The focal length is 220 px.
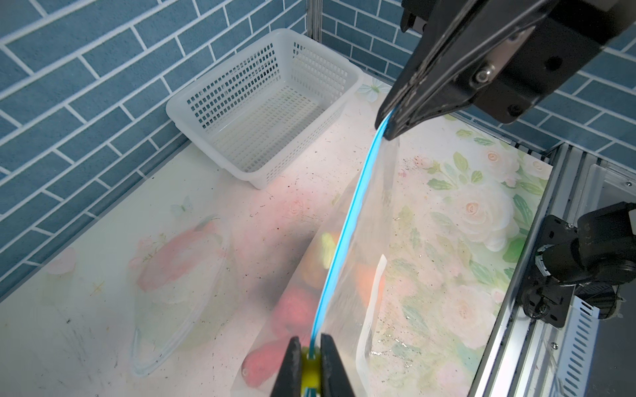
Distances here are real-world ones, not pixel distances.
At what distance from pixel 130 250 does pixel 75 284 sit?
0.102 meters

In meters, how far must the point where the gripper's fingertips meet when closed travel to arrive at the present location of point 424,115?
0.126

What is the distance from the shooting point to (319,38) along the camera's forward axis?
71.6 centimetres

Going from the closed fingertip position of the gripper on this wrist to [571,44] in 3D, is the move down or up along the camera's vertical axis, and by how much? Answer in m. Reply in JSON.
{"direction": "up", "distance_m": 0.121}

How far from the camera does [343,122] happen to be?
558mm

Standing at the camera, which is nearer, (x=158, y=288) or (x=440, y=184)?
(x=158, y=288)

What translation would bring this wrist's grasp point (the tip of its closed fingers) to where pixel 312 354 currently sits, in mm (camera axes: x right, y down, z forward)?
(2, -1, -7)

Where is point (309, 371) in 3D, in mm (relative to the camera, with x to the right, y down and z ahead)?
(0, 54, 83)

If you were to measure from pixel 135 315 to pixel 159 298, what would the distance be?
44 millimetres

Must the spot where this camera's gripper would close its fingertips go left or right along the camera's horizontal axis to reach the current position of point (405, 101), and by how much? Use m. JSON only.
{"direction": "right", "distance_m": 0.044}

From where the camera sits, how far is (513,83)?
11.8cm

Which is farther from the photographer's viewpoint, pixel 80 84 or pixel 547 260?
pixel 547 260

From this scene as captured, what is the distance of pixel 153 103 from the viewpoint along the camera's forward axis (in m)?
0.455

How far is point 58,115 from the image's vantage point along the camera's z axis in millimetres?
351

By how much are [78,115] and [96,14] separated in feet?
0.483

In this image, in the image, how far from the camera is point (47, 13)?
11.64 inches

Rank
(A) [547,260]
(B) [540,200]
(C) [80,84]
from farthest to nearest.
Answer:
(B) [540,200] > (A) [547,260] > (C) [80,84]

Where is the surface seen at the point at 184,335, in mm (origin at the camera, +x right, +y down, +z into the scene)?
(-211, 187, 376)

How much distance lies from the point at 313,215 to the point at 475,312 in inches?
12.98

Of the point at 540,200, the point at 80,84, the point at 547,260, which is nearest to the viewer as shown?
the point at 80,84

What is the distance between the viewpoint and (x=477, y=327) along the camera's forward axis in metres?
0.376

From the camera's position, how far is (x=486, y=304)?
1.282 ft

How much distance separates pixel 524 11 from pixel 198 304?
469 mm

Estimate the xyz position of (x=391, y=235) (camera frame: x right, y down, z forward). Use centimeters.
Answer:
(16.2, 3.6, 44.1)

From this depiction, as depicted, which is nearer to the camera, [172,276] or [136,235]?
[172,276]

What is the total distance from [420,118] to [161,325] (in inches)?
18.35

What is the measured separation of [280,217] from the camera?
0.459m
